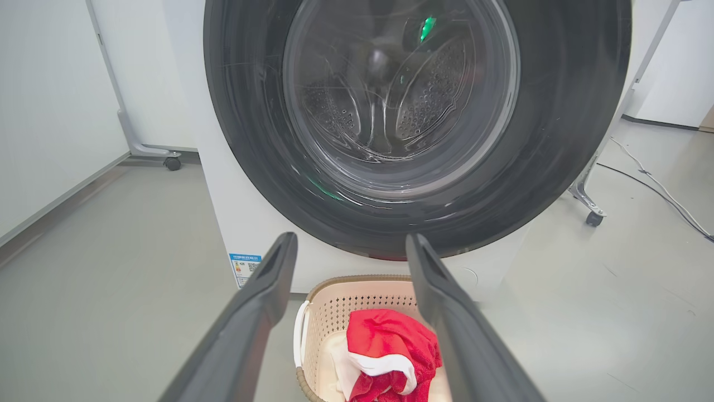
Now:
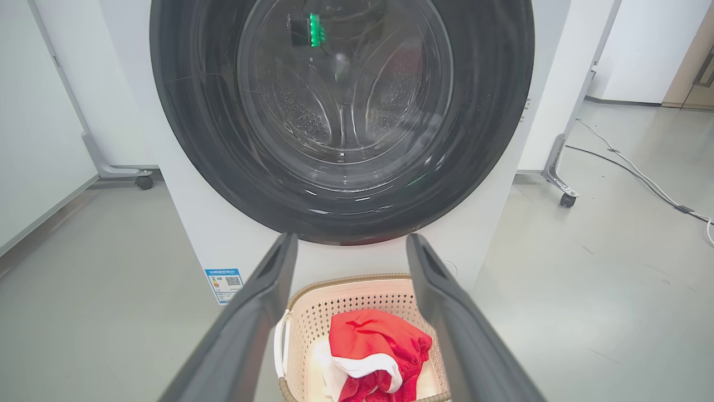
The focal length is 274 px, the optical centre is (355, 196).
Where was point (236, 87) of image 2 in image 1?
[278, 78]
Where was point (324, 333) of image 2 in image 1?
[339, 327]
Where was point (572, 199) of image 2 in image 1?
[599, 218]
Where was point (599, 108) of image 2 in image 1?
[633, 127]
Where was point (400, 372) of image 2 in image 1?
[415, 375]
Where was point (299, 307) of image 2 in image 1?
[319, 300]
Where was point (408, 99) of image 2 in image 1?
[447, 102]
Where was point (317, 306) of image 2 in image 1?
[335, 300]
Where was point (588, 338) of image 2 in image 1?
[606, 362]
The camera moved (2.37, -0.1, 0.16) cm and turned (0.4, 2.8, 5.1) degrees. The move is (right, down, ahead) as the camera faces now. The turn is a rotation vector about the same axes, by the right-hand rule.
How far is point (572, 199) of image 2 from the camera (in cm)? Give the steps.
In image 1: (599, 218)
Lens distortion: too large to triangulate
Depth: about 98.5 cm
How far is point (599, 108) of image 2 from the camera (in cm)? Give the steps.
In image 1: (633, 127)
Lens distortion: too large to triangulate
Depth: about 240.9 cm
